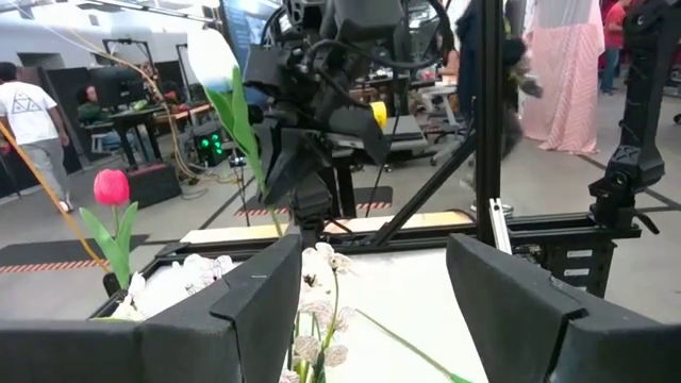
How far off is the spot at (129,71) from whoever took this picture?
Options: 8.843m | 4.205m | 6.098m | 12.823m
4.205m
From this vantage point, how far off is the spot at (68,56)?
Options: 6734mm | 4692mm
4692mm
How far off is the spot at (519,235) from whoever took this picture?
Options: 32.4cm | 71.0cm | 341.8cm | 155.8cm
71.0cm
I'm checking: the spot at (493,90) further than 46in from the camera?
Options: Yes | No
No
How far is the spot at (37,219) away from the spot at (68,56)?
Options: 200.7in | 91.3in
91.3in
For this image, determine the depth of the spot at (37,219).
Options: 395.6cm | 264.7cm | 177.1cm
395.6cm
